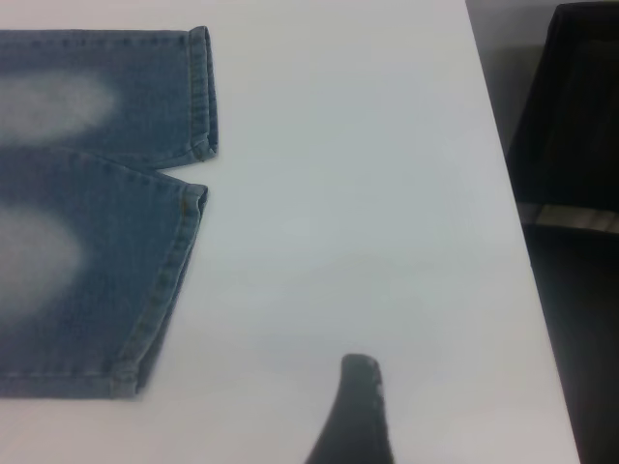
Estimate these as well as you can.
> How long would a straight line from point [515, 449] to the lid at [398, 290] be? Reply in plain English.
I can't tell, because I don't see any lid.
> Order point [567, 246] and point [229, 336] by distance to the camera: which is closest? Reply in plain English.
Point [229, 336].
> Give the 3D distance separating point [401, 272] and point [177, 105]. Reply in plain English.
My estimate is 28.1 cm.
> Can you see the leg cuffs?
Yes.
